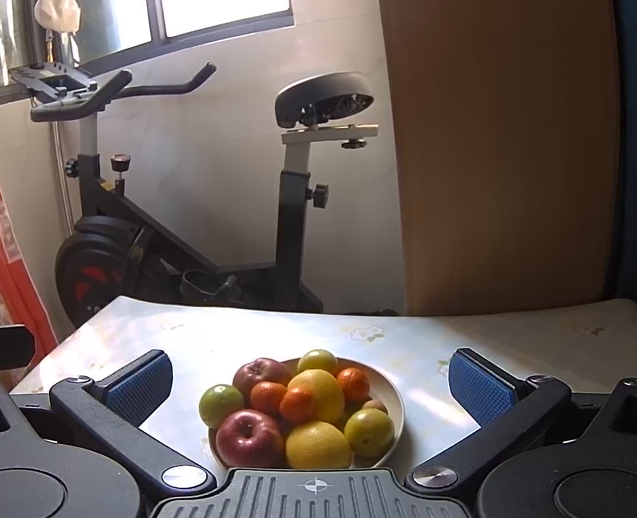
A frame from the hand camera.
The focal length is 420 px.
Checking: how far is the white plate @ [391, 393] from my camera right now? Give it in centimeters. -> 42.3 cm
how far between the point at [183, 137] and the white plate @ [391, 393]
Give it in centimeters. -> 108.0 cm
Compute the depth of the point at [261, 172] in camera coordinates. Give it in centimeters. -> 123.1 cm
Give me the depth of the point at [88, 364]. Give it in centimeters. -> 56.4 cm
